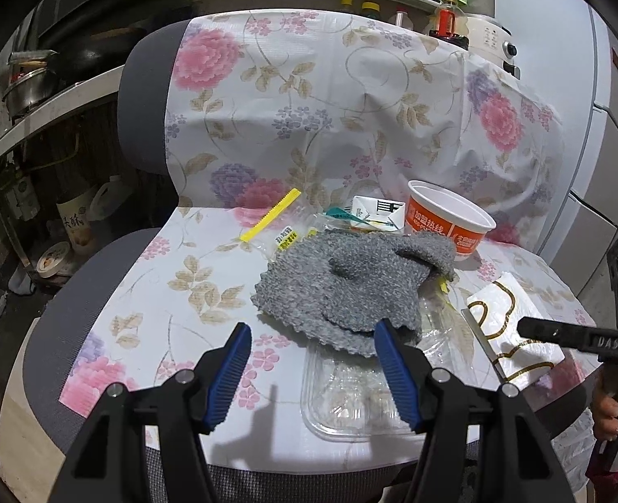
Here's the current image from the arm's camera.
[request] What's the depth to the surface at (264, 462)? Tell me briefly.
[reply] Roughly 4.8 inches.
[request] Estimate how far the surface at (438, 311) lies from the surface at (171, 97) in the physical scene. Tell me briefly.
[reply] 17.6 inches
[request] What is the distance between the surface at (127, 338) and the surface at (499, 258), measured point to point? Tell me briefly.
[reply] They're about 21.7 inches apart.
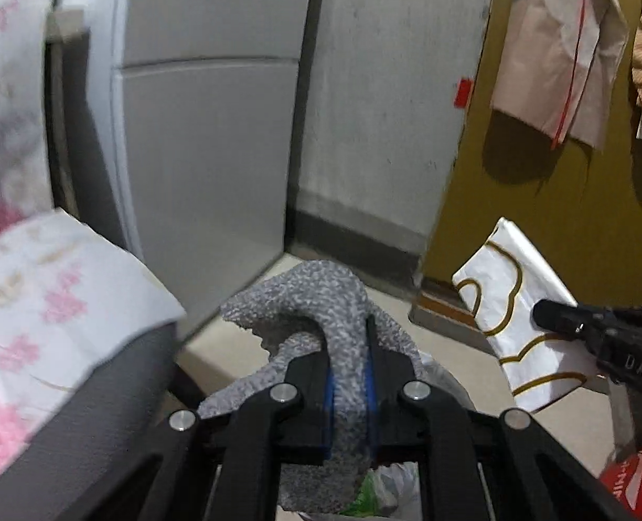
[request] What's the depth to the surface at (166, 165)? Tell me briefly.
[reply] Roughly 19.5 inches.
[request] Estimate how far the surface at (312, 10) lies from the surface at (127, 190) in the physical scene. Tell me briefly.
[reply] 27.0 inches
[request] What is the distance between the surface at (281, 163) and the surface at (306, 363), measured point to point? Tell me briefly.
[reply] They're about 31.7 inches apart.
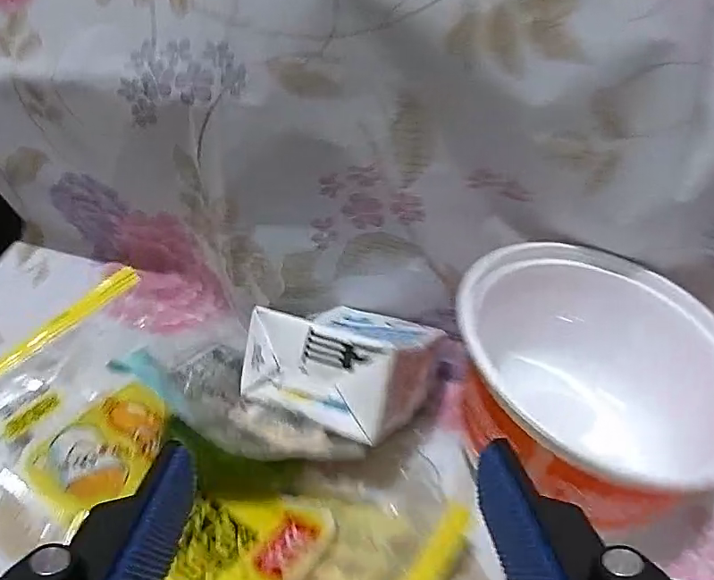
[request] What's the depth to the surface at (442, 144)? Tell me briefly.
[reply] Roughly 9.8 inches.
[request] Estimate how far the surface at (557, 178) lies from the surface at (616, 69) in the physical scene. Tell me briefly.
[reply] 2.4 inches
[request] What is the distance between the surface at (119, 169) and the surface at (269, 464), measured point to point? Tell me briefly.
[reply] They're about 7.8 inches apart.
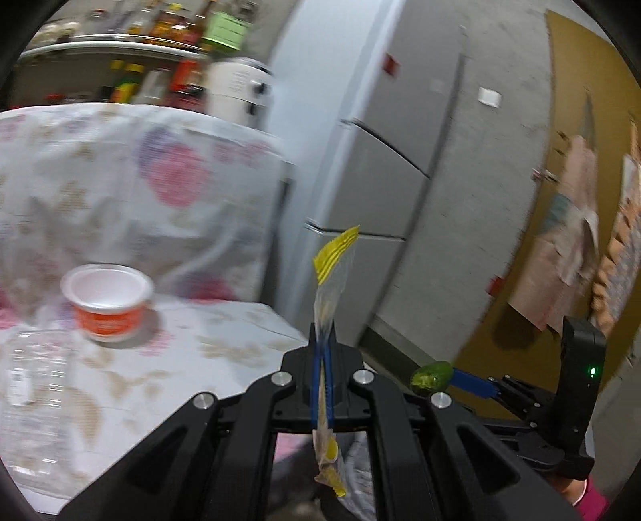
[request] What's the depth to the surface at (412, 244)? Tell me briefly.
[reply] Roughly 39.6 inches.
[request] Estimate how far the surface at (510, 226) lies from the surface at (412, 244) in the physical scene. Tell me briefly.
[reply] 17.2 inches
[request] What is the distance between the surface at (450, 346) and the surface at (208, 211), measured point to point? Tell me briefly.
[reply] They're about 39.6 inches apart.
